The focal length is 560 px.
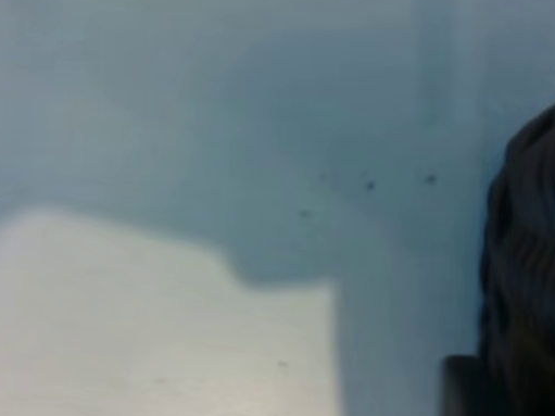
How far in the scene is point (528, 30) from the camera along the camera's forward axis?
0.339 feet

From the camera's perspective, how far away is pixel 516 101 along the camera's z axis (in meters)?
0.105

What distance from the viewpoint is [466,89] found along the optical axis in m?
0.103

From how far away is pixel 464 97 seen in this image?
10.3 centimetres

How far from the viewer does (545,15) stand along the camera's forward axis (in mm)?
103

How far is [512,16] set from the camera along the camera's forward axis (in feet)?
0.337

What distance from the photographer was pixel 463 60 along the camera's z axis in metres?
0.102
